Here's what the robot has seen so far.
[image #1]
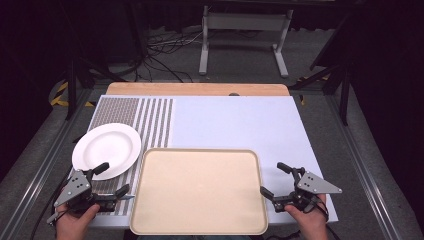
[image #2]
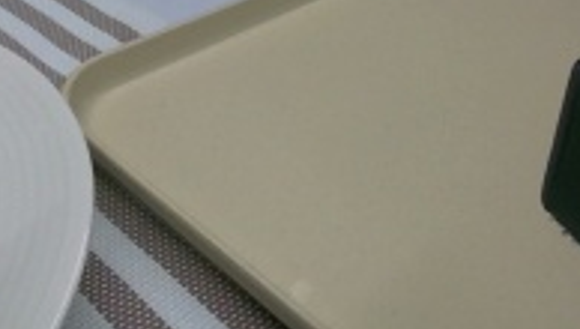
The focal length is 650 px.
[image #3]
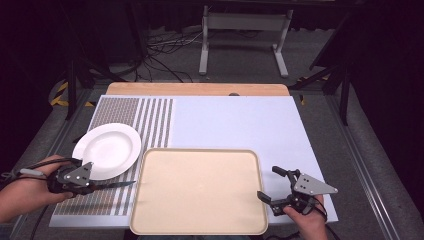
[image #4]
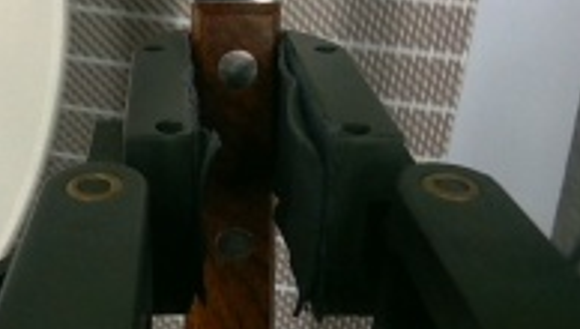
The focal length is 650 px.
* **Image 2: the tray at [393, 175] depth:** 22.9 cm.
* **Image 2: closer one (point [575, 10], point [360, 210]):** Point [360, 210].
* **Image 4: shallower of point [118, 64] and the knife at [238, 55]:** The knife at [238, 55].
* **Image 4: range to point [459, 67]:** 16.1 cm.
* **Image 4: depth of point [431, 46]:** 16.0 cm.
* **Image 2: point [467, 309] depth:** 18.8 cm.
